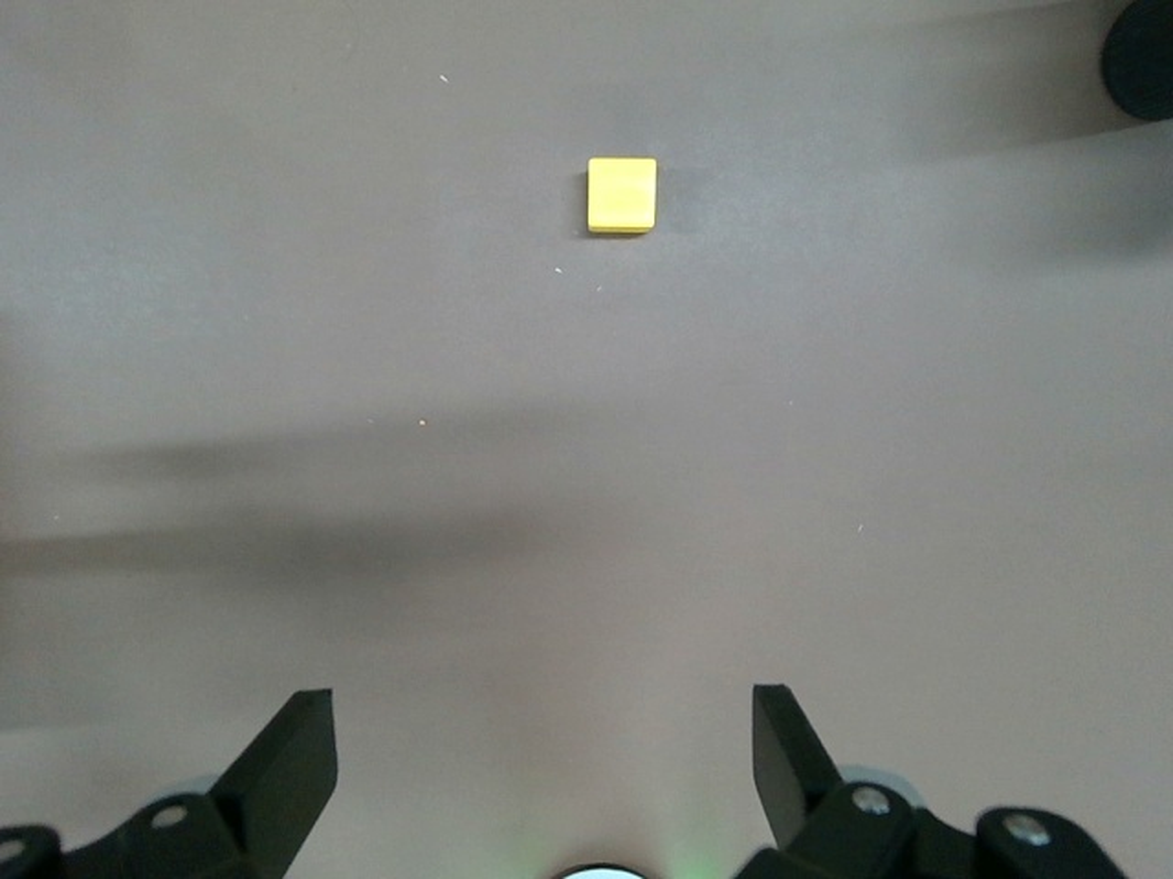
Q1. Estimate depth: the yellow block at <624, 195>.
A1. Roughly 52.5 centimetres.

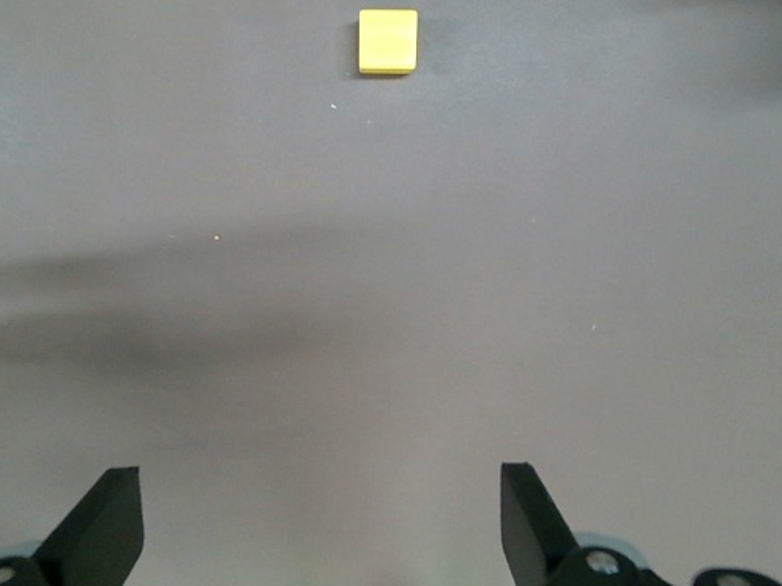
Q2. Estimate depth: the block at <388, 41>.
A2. Roughly 52.5 centimetres.

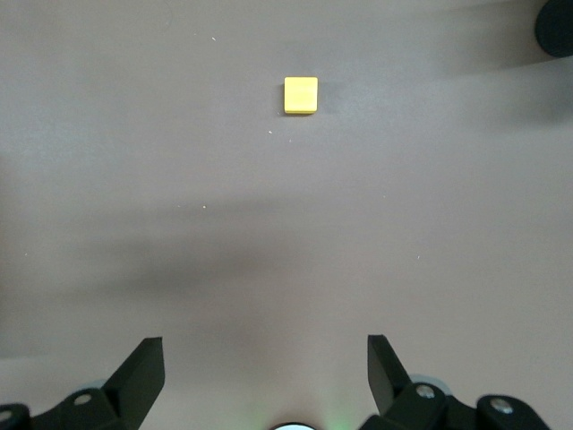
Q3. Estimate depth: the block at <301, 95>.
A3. Roughly 52.5 centimetres.

